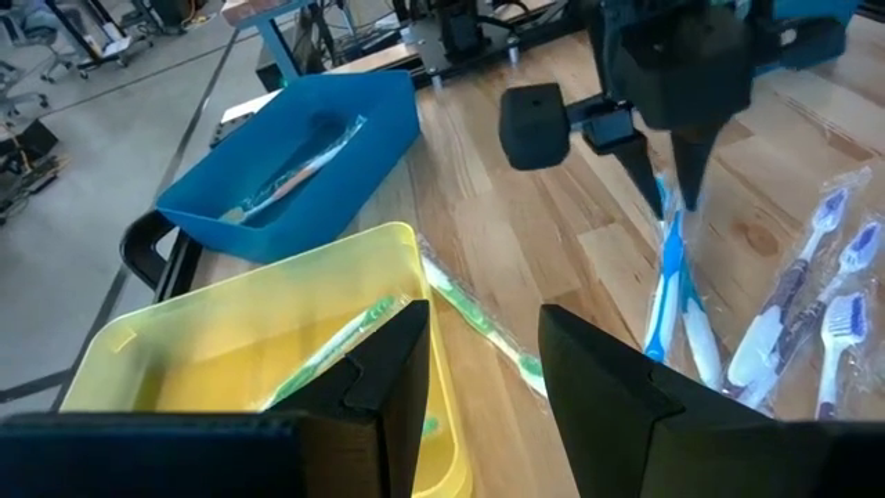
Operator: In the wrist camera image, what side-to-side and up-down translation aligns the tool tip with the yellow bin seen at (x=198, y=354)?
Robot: Roughly 217 millimeters to the left and 151 millimeters down.
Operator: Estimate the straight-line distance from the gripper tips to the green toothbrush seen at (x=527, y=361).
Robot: approx 174 millimeters
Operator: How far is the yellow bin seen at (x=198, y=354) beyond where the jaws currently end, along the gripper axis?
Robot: 222 millimeters in the pointing direction.
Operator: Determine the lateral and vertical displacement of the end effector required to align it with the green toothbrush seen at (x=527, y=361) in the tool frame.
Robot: The alignment correction needed for the green toothbrush seen at (x=527, y=361) in the tool frame is 40 millimeters to the right and 100 millimeters down.
